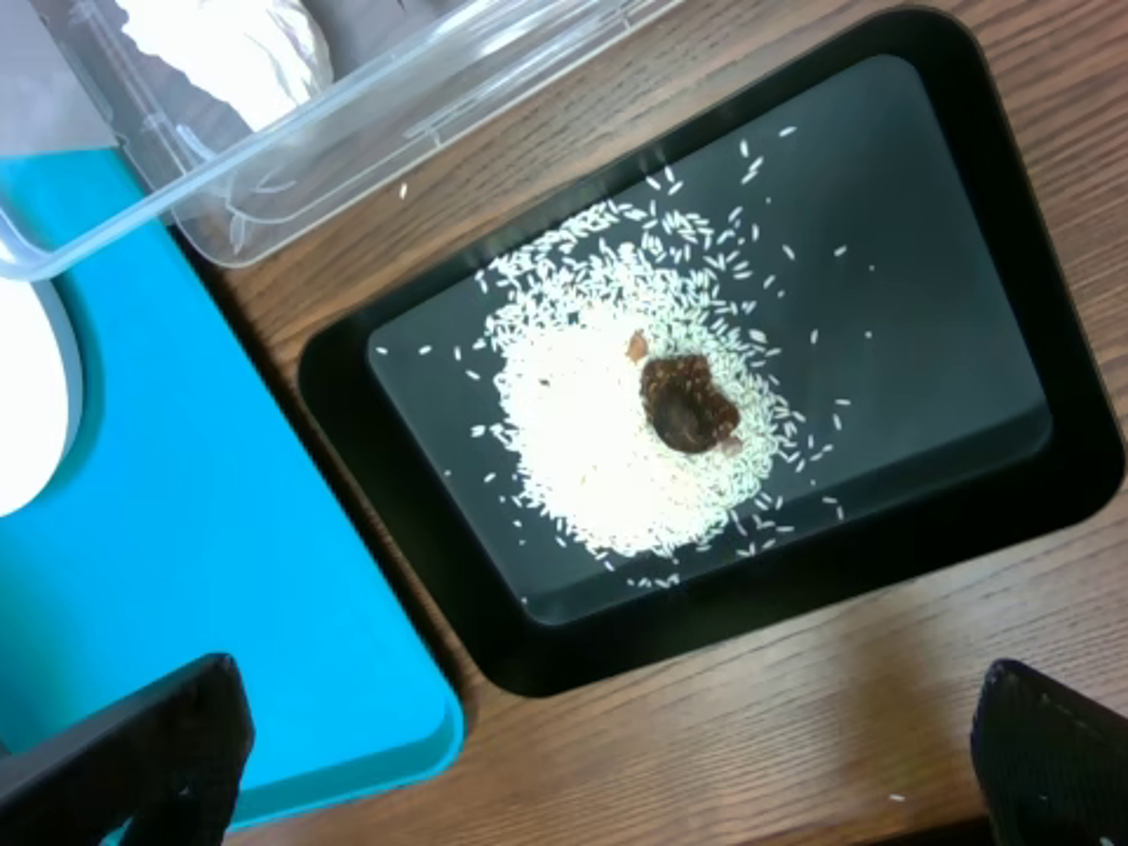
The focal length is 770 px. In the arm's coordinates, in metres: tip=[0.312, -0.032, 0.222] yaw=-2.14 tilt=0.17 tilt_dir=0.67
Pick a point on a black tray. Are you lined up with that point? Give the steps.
Black tray: pixel (976, 459)
Spot straight below the gripper: (700, 302)
Gap right in the image ≈ 0.114 m
Gap up in the image ≈ -0.059 m
Image right, in the arm's axes = (cos(yaw), sin(yaw)) = (cos(-2.14), sin(-2.14)) = (-0.539, -0.842)
Image up, in the arm's axes = (-sin(yaw), cos(yaw)) = (0.842, -0.539)
Move = gap right × image right + gap up × image up = 0.114 × (-0.539, -0.842) + (-0.059) × (0.842, -0.539) = (-0.111, -0.064) m
New position = tip + move = (0.312, -0.032) + (-0.111, -0.064) = (0.201, -0.096) m
Length of the move = √((-0.111)² + (-0.064)²) = 0.128 m
Lined up (within 0.02 m)? 0.128 ≥ 0.02, so no
